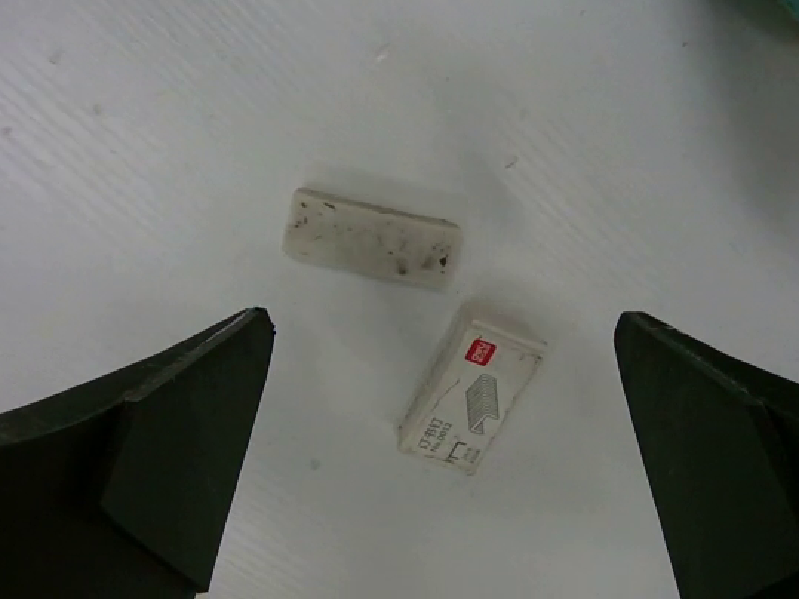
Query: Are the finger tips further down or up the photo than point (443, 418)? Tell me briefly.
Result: In the photo, the finger tips appear further up.
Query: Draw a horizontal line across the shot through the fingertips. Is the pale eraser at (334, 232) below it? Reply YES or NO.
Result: NO.
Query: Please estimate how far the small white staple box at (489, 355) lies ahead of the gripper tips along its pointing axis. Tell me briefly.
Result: Close to 1.6 centimeters.
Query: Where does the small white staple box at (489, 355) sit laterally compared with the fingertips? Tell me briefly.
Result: Roughly 1.6 centimeters right for the small white staple box at (489, 355).
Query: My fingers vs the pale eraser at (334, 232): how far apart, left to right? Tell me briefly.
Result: For the pale eraser at (334, 232): 3.3 centimeters left.
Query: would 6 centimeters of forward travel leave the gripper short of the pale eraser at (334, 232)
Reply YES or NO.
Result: NO
